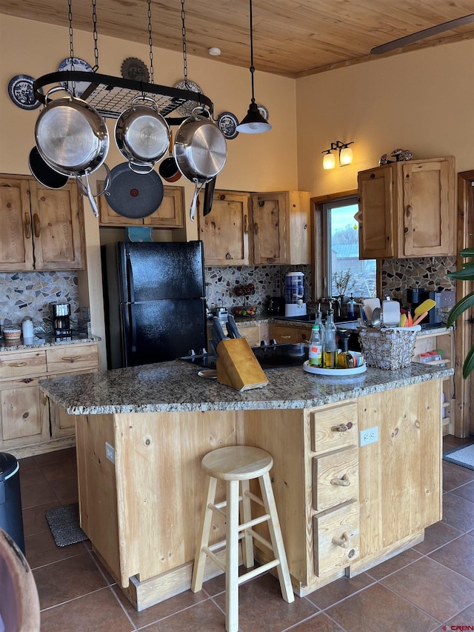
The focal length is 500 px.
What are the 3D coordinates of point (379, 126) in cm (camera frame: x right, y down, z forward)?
(127, -169, 445)

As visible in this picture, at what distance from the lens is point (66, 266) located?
4.18m

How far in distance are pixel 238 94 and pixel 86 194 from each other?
3.35 meters

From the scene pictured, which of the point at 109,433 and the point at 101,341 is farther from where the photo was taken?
the point at 101,341

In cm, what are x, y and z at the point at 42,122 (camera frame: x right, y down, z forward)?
(-71, -71, 183)

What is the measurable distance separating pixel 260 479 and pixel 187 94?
1.67 metres

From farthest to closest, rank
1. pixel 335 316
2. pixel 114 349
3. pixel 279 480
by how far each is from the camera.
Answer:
pixel 335 316
pixel 114 349
pixel 279 480

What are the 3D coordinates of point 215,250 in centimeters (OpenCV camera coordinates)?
(-21, -63, 484)

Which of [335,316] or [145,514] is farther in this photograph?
[335,316]

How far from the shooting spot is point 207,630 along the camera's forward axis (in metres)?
2.01

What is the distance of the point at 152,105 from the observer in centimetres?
220

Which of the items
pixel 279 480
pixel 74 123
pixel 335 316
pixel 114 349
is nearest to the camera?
pixel 74 123

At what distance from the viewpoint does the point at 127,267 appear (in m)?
3.95

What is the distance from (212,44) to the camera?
4.37 meters

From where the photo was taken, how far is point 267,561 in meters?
2.36

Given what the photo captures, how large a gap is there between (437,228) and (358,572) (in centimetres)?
270

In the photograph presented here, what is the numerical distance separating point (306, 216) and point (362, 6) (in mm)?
2042

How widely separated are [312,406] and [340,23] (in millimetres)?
3219

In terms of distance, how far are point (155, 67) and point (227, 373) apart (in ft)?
11.2

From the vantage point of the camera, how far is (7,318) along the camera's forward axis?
4.28 m

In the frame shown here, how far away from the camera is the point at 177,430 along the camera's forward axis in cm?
223

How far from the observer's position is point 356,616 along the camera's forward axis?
2051 millimetres

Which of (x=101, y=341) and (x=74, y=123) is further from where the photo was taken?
(x=101, y=341)
